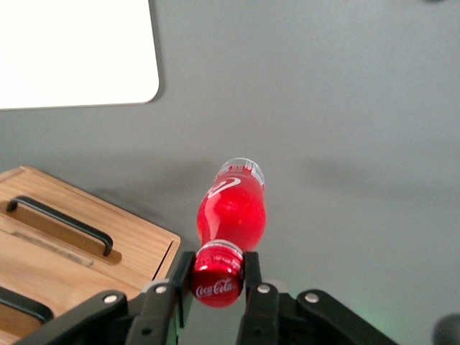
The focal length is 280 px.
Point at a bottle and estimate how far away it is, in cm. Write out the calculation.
Location: (231, 219)
Opposite edges: (198, 229), (261, 235)
Apparent size = √((261 - 198)² + (235 - 229)²) = 63 px
True size ≈ 4.3 cm
Depth = focal length · true size / apparent size = 280 · 4.3 / 63 = 19.1 cm
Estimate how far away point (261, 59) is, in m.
0.45
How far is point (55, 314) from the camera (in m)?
0.33
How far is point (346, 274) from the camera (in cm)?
59.6
